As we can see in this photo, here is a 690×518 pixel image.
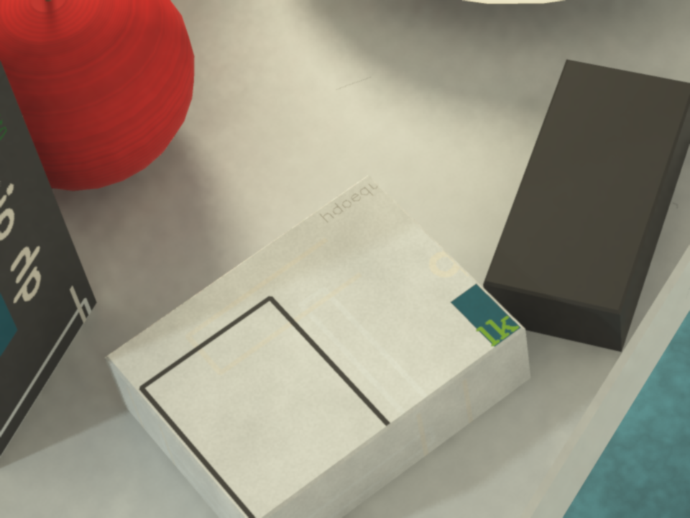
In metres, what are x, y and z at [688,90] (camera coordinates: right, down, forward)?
(0.099, -0.049, 0.638)

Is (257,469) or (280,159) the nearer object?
(257,469)

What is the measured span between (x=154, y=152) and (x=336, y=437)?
0.116 metres

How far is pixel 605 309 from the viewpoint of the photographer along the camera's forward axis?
23.62 inches

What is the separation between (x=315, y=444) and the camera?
58.0cm

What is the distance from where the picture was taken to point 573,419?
1.987 feet

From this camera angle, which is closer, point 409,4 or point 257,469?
point 257,469

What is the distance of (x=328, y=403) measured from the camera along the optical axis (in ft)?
1.926

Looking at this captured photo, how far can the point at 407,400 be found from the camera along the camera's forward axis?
23.01 inches

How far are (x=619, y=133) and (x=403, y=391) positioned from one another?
105mm

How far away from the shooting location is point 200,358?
60.0cm

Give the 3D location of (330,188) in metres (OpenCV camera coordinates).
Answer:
(-0.004, -0.021, 0.660)

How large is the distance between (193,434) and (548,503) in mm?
99

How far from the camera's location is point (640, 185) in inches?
24.46

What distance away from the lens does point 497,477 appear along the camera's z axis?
0.599m

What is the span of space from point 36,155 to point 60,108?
1.54 inches

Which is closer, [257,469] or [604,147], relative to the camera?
[257,469]
